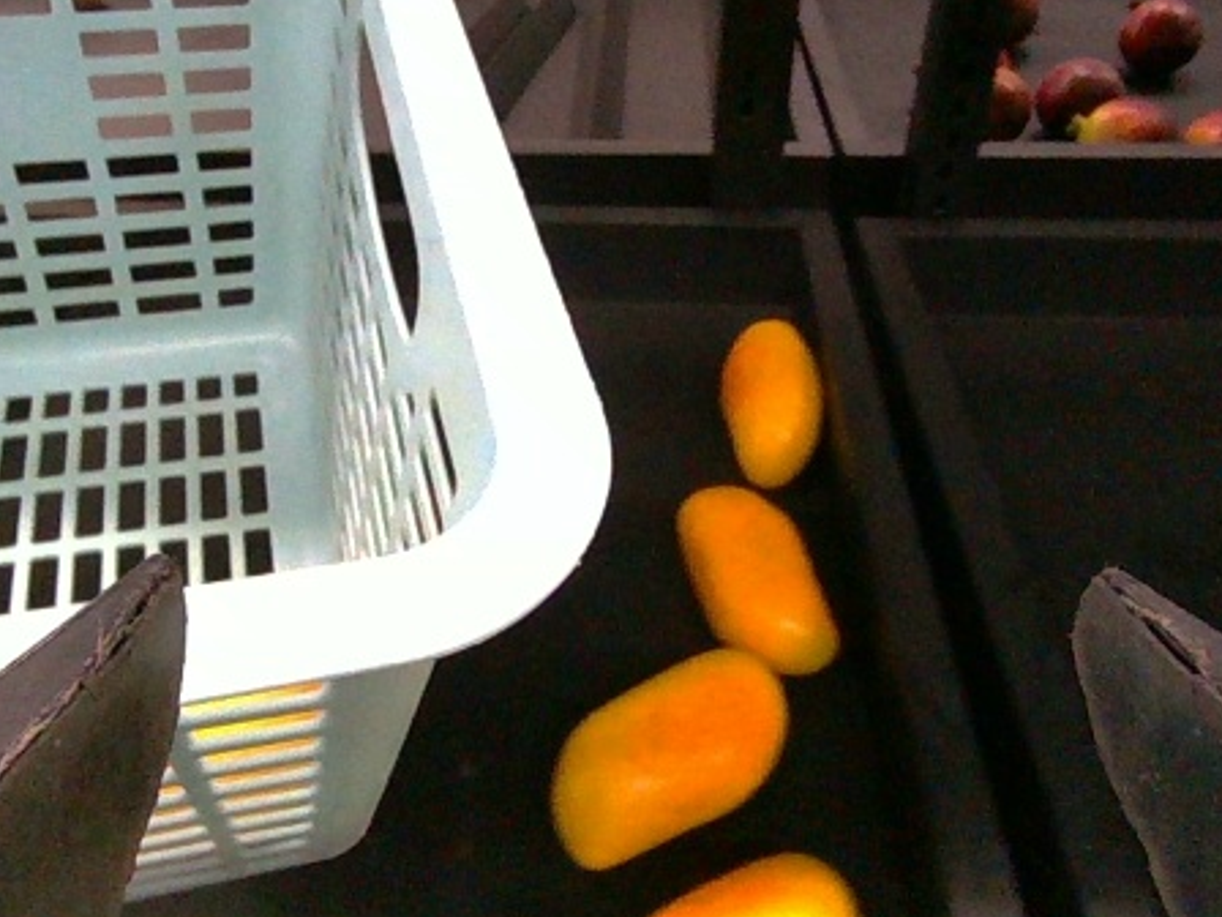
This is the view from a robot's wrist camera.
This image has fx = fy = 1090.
**To move the basket at (34, 298) toward the middle of the image, do I slide it left or right?**
right

**Trimming one side off the image so that the basket at (34, 298) stays in, which side goes, the left or right?**
right

